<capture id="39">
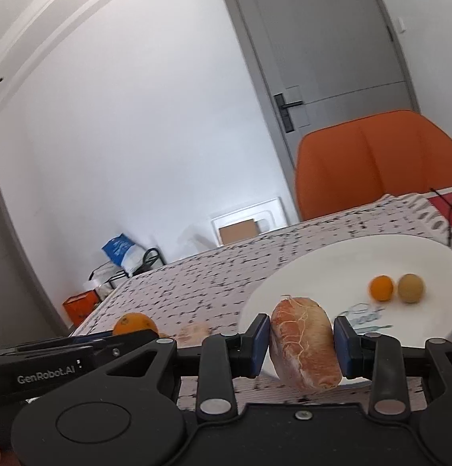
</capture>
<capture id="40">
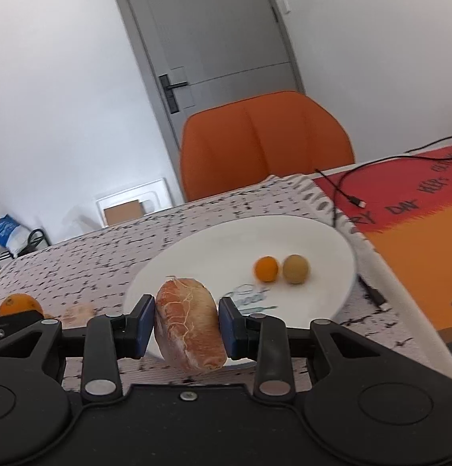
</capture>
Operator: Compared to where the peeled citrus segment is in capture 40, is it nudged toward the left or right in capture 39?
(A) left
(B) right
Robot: B
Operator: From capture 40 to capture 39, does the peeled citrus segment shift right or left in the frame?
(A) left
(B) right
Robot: B
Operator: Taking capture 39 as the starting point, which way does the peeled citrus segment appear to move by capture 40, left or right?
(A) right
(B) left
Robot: B
